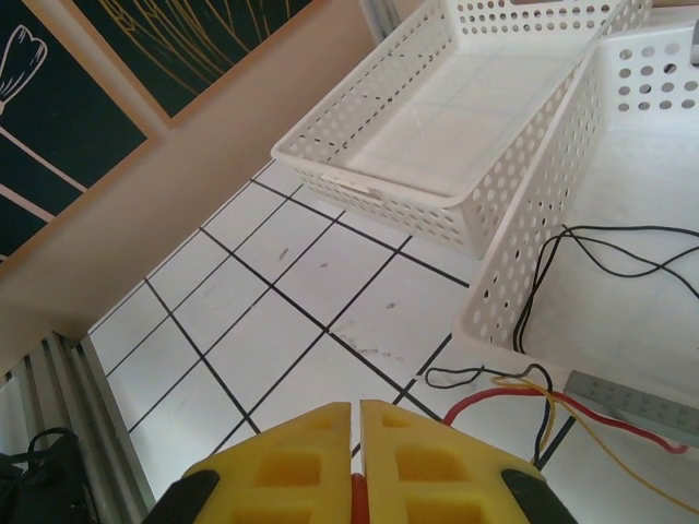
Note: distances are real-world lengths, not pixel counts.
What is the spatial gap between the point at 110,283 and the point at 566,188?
602mm

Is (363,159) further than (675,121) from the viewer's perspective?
Yes

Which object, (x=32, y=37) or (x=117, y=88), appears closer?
(x=32, y=37)

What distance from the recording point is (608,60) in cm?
34.2

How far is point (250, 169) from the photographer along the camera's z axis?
0.706m

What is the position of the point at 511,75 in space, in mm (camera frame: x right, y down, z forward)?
(190, -223, 500)

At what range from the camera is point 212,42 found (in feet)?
1.980

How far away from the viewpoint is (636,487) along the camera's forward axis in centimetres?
22.8

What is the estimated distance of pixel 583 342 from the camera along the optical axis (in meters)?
0.283

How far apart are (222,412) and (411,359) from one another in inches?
7.00

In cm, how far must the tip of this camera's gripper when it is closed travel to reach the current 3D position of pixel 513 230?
21.7

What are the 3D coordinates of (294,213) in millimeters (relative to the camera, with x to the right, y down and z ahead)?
(-67, -65, 525)

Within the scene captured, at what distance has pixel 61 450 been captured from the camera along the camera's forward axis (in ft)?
1.379

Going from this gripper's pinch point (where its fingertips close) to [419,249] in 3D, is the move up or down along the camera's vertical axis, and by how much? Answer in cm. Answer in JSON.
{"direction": "up", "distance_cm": 5.0}

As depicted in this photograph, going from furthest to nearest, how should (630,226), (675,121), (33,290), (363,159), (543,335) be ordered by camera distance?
(33,290), (363,159), (675,121), (630,226), (543,335)

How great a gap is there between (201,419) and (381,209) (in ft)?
0.827

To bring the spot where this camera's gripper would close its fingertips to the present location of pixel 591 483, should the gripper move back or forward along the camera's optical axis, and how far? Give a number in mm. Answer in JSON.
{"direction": "forward", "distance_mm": 144}

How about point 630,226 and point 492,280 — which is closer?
point 492,280

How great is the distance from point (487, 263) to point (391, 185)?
0.117 metres

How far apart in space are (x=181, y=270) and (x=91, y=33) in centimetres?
30.5

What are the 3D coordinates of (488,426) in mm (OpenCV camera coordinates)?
(91, 104, 279)

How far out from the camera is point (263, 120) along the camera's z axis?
692 mm

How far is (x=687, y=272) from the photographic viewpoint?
0.280m

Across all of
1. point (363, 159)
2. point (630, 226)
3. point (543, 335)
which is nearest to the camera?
point (543, 335)

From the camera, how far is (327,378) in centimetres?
35.6

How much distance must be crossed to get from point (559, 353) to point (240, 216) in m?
0.422

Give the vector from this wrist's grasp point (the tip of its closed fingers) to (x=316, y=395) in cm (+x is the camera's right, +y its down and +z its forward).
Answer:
(-2.9, 7.1, 25.8)
